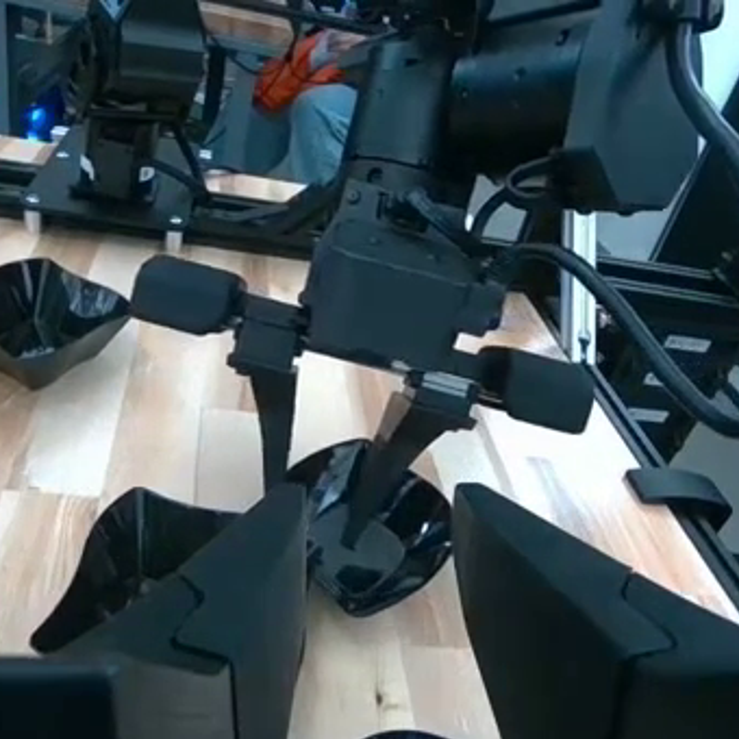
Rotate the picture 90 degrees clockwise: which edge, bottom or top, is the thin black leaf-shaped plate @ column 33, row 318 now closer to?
Top
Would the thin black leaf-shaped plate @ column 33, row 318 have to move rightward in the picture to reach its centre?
Yes
